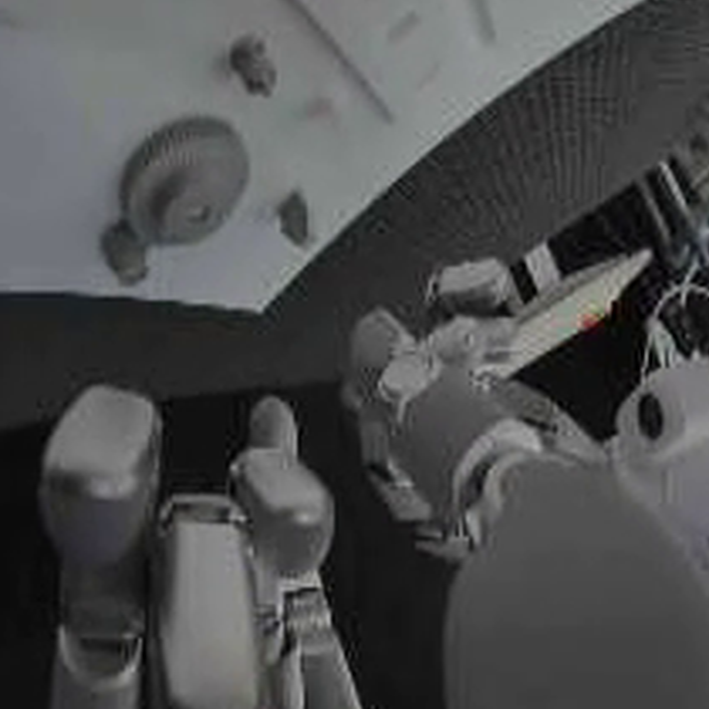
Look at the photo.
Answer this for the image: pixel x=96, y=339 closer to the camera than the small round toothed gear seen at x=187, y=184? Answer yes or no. No.
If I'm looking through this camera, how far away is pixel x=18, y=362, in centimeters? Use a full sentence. The z-distance from the camera to pixel x=18, y=362 is 23.4 centimeters.
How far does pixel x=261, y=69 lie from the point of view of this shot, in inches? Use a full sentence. The distance from the camera to pixel x=261, y=69 is 6.6 inches.
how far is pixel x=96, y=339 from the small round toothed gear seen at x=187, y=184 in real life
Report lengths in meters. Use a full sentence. As the crow flies, the small round toothed gear seen at x=187, y=184 to pixel x=96, y=339 is 0.133 meters.
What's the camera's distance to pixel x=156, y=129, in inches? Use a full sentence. Pixel x=156, y=129 appears at a camera distance of 7.0 inches.
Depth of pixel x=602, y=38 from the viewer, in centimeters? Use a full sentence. Pixel x=602, y=38 appears at a camera distance of 26.9 centimeters.
